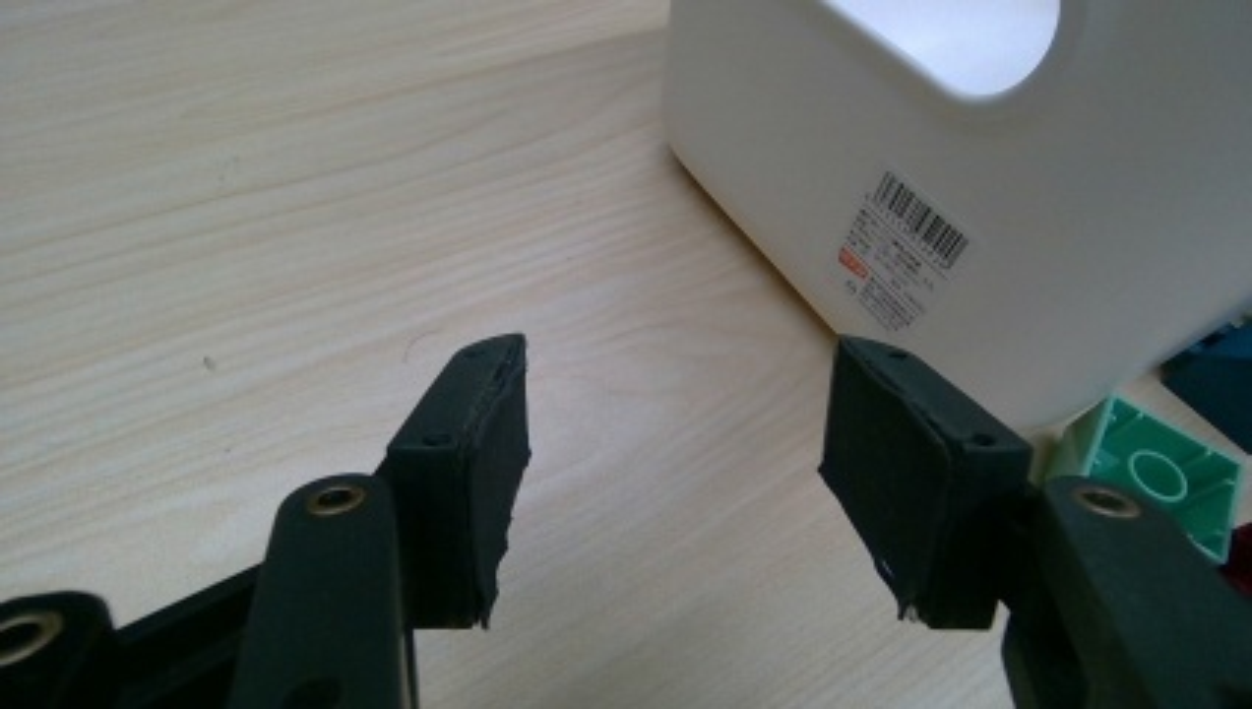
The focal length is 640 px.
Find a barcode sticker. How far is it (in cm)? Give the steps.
Location: (905, 249)
Opposite edges: (854, 219), (940, 291)
Apparent span = √((940 − 854)² + (291 − 219)²) = 112 px
Real span ≈ 2.7 cm
Depth = focal length × real span ÷ apparent span = 640 × 2.7 ÷ 112 = 15.4 cm
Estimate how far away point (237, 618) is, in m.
0.07
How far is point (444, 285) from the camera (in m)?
0.20
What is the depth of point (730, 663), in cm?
14.1
